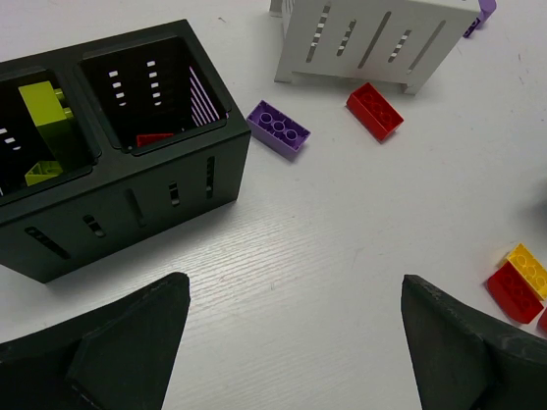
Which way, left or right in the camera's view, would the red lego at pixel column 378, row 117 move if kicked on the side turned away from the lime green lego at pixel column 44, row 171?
left
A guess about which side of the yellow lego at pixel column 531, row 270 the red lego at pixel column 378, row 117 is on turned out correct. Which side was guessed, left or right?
left
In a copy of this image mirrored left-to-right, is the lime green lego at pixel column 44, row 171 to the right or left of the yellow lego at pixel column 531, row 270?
right
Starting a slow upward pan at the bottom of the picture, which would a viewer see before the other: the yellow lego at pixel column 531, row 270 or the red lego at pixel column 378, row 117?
the yellow lego
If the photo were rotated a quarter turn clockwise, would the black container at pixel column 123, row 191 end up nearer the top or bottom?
top
